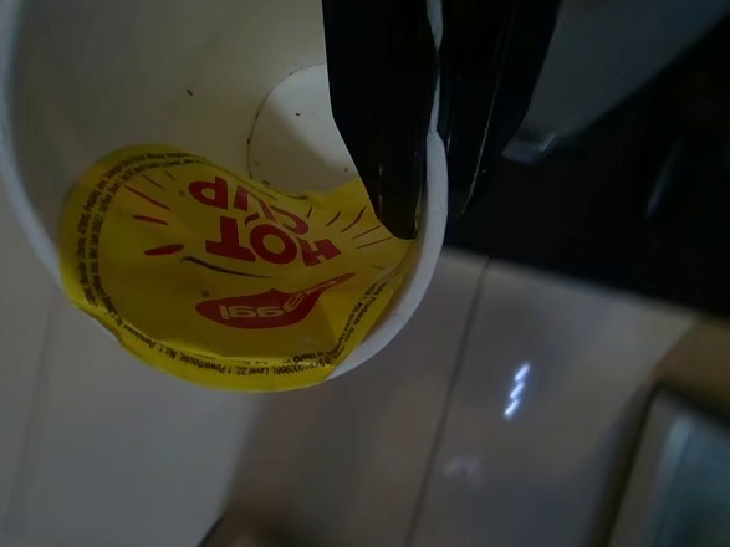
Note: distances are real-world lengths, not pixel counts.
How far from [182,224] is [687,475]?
671 millimetres

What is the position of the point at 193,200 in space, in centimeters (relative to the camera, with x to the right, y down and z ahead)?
(-4.5, -1.9, 13.1)

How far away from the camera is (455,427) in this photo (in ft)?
2.25

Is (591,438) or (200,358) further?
(591,438)

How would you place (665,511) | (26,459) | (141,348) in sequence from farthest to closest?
(26,459)
(665,511)
(141,348)

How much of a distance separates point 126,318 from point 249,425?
0.66m

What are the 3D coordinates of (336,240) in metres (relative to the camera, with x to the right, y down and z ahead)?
(-0.008, -0.009, 0.143)

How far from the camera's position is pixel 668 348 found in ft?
2.13

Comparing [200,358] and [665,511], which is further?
[665,511]

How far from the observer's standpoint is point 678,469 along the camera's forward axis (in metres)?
0.58

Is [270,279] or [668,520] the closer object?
[270,279]

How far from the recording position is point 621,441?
665mm

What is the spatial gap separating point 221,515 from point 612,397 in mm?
584

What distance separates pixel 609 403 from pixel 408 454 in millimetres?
286

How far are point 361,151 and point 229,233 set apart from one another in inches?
2.57

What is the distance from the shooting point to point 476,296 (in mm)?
668

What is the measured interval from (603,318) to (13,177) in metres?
0.69

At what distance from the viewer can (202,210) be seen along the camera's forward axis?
0.13 meters

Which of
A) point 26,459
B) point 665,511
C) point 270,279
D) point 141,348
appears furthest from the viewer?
point 26,459

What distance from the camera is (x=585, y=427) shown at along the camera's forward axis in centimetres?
66.7

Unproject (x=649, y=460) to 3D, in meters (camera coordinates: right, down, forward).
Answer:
(0.358, 0.236, 0.607)

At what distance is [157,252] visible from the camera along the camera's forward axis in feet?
0.37

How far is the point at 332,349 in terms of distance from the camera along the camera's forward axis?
9.1 cm
